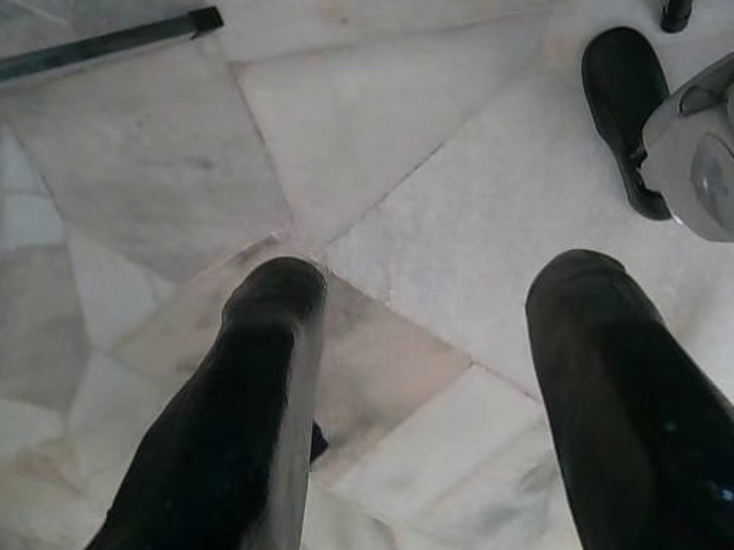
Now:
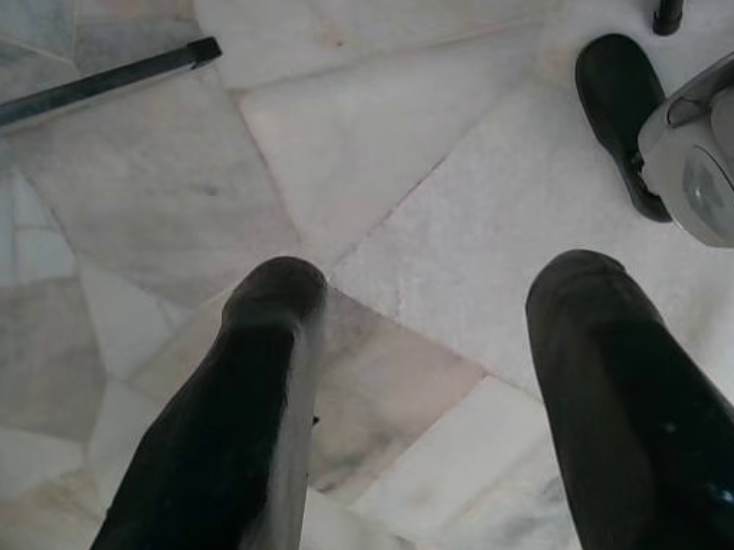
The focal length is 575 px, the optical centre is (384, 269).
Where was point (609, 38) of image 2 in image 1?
[617, 31]
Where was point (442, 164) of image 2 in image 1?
[441, 150]
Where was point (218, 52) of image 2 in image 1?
[219, 23]
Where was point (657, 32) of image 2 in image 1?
[664, 29]
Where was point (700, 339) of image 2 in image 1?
[686, 338]
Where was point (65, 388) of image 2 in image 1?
[47, 356]
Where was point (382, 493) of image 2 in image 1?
[362, 475]
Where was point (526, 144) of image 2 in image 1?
[526, 135]
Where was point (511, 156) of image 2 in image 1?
[511, 146]
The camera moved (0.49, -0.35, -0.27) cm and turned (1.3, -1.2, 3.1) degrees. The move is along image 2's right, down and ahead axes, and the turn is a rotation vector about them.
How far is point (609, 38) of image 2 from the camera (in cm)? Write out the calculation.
Same point in image 1: (617, 31)
Lens distortion: small
Corrected for the turn = (617, 31) rotated by (-1.3, 1.2, -3.1) degrees = (616, 32)
Disparity in x = 616 - 609 = 7 px, too small to triangulate
Depth ≈ 54.1 cm
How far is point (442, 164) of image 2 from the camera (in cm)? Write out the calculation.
Same point in image 1: (441, 150)
Lens distortion: small
Corrected for the turn = (441, 150) rotated by (-1.3, 1.2, -3.1) degrees = (447, 160)
Disparity in x = 447 - 442 = 5 px, too small to triangulate
Depth ≈ 61.1 cm
